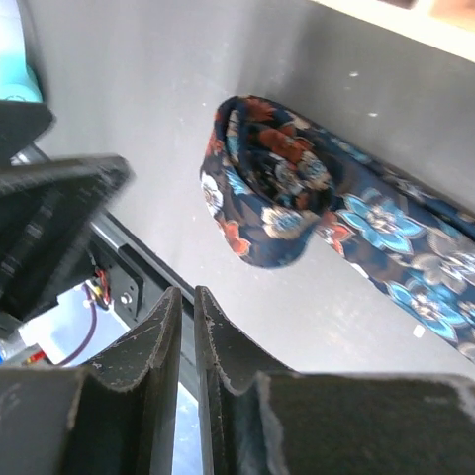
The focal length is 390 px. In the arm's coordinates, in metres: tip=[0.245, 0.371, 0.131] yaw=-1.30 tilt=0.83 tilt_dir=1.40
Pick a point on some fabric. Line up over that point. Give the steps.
Fabric: at (283, 180)
Spot straight below the gripper: (273, 239)
Gap right in the picture ≈ -0.023 m, after correcting for the viewing angle (in raw pixels, the point is right of the landing spot)
Gap up in the picture ≈ 0.012 m
Picture right, in the arm's axes = (cos(yaw), sin(yaw)) = (cos(-1.30), sin(-1.30)) = (0.267, -0.964)
Picture up, in the arm's axes = (-sin(yaw), cos(yaw)) = (0.964, 0.267)
Move = gap right × picture right + gap up × picture up = -0.023 × (0.267, -0.964) + 0.012 × (0.964, 0.267) = (0.005, 0.025) m
Goal = tip + move = (0.245, 0.371) + (0.005, 0.025) = (0.250, 0.396) m
Length of the move = √(0.005² + 0.025²) = 0.025 m
Already lined up (within 0.02 m)? 0.025 ≥ 0.02, so no
